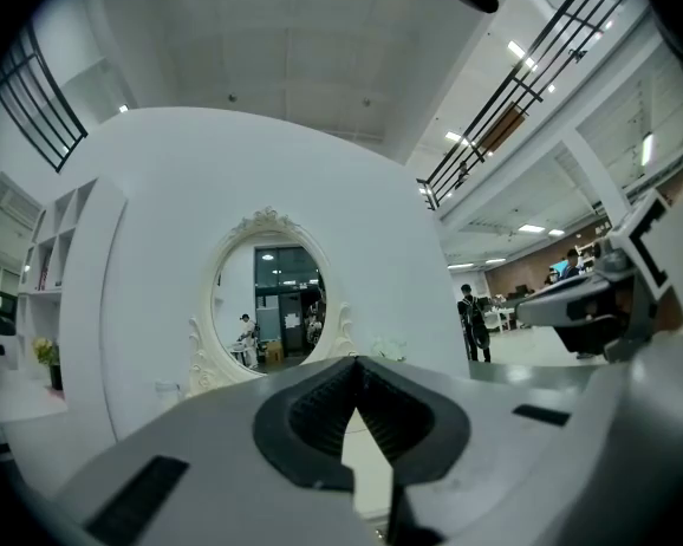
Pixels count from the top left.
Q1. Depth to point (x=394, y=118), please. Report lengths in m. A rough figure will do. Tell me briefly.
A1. Around 3.6 m.

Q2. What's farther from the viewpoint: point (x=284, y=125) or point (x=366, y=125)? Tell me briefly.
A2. That's point (x=366, y=125).

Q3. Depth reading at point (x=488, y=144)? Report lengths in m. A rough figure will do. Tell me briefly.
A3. That's 1.9 m.

